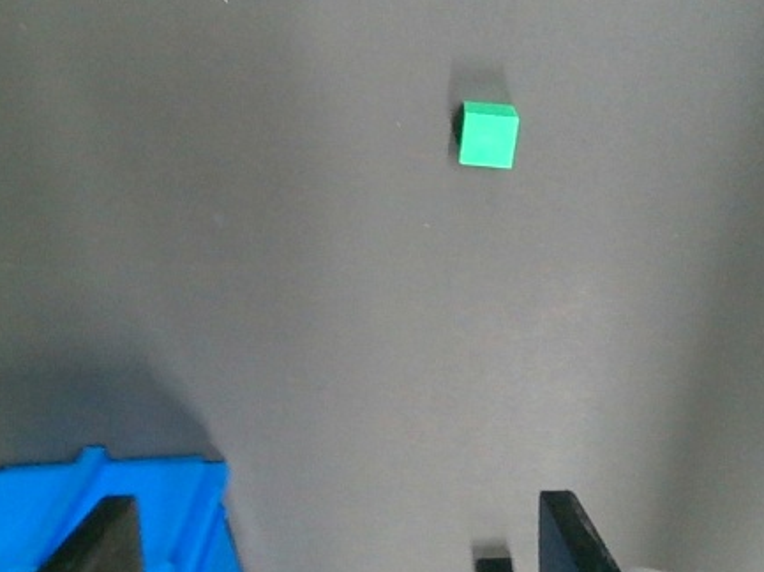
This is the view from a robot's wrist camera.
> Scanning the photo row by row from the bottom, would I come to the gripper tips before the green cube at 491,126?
Yes.
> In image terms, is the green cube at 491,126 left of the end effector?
no
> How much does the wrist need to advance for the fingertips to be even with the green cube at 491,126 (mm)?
301 mm.
